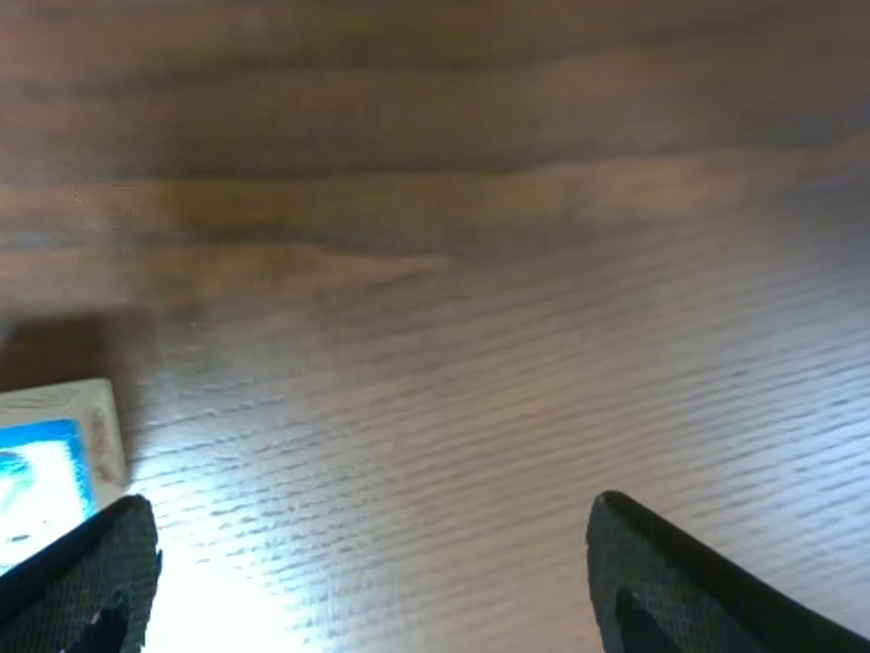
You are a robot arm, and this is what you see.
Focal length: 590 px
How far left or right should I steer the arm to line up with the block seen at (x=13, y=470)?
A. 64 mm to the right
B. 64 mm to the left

B

